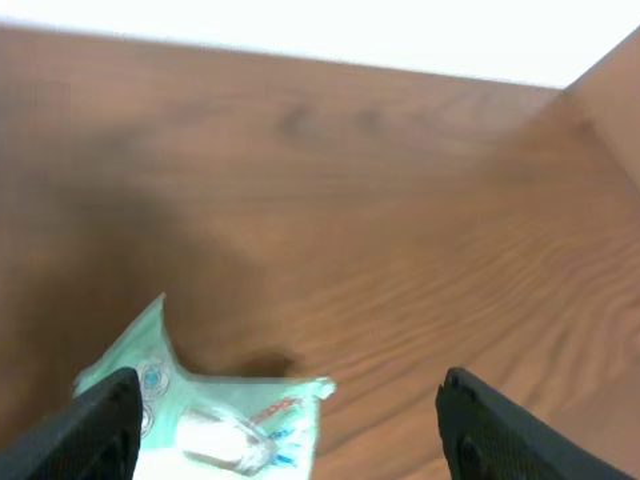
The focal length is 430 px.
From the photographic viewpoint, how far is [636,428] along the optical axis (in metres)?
0.364

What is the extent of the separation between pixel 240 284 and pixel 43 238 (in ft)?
0.344

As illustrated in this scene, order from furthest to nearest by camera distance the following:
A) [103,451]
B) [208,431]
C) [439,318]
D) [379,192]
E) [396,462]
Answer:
[379,192] > [439,318] > [396,462] > [208,431] > [103,451]

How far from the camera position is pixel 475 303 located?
34.2 centimetres

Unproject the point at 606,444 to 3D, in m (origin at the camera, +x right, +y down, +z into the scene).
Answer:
(0.213, 0.153, 0.337)

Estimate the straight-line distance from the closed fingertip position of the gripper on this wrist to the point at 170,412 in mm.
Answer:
86

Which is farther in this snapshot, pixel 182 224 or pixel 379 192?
pixel 379 192

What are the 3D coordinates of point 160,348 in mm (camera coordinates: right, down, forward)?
(-66, 45, 175)

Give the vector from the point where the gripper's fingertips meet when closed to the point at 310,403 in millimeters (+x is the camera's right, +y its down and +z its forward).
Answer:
(3, 40, 100)

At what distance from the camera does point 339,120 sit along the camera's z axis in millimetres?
370

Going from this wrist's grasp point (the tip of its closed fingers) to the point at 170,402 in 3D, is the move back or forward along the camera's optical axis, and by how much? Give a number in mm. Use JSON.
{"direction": "forward", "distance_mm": 66}

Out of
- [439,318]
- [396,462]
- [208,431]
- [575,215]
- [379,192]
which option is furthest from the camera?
[575,215]

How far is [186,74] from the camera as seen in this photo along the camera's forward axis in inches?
12.15

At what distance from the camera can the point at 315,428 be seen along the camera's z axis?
0.229 meters

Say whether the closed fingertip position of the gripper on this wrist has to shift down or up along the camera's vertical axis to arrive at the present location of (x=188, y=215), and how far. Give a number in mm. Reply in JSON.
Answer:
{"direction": "up", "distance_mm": 49}

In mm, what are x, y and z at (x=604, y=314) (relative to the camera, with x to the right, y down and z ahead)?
(268, 70, 427)

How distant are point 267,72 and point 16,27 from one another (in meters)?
0.177

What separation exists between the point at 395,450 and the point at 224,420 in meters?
0.120

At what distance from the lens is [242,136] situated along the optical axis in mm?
306

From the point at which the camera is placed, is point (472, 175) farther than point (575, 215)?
No

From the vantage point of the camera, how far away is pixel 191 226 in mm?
250

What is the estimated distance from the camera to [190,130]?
0.285m

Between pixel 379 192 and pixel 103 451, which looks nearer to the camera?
pixel 103 451

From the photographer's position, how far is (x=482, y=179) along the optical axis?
438mm

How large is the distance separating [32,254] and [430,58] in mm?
422

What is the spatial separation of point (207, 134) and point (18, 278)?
0.149 meters

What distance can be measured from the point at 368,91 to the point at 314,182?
14.6cm
